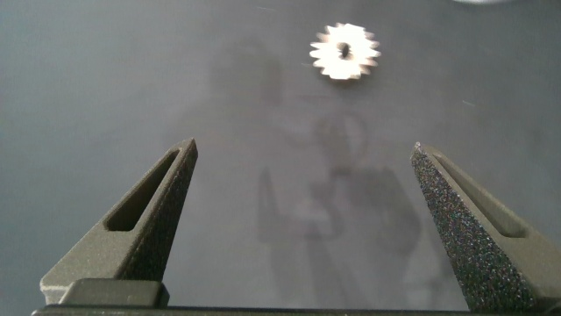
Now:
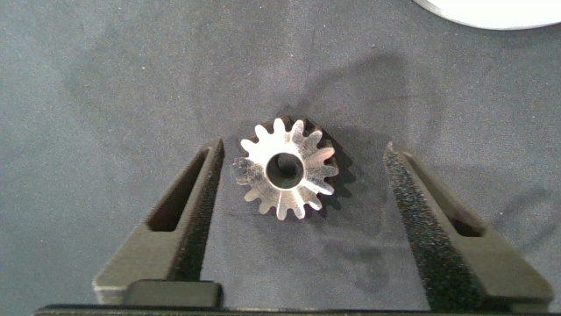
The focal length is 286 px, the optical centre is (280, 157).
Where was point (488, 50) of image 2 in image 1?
[461, 12]
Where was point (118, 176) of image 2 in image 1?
[237, 68]
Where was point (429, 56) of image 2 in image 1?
[428, 13]
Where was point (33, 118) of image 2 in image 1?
[195, 31]
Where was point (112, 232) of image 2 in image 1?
[224, 103]
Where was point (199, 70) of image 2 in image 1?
[299, 11]
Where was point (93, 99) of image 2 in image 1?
[234, 22]
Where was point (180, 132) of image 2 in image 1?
[281, 44]
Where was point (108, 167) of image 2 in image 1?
[232, 61]
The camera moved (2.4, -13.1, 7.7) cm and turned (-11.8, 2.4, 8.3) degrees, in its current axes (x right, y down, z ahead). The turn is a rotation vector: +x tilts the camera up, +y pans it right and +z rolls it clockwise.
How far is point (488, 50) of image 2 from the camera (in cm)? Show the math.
Same point in image 1: (461, 12)
Lens distortion: small
Without the rotation = (461, 12) rotated by (11.8, -2.4, -8.3) degrees = (440, -95)
Shift in y = -95 − 50 = -145 px
Pixels from centre = -95 − 157 = -252 px
Depth = (focal length × move down − pixels from centre × move ahead) / shift = (286 × (-13.1) − (-252) × 7.7) / (-145) = (-3746.6 − (-1940.4)) / (-145) = -1806.2 / (-145) = 12.5 cm
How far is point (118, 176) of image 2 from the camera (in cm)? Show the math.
Same point in image 1: (237, 68)
Lens distortion: small
Without the rotation = (237, 68) rotated by (11.8, -2.4, -8.3) degrees = (202, 6)
Shift in y = 6 − 176 = -170 px
Pixels from centre = 6 − 157 = -151 px
Depth = (focal length × move down − pixels from centre × move ahead) / shift = (286 × (-13.1) − (-151) × 7.7) / (-170) = (-3746.6 − (-1162.7)) / (-170) = -2583.9 / (-170) = 15.2 cm
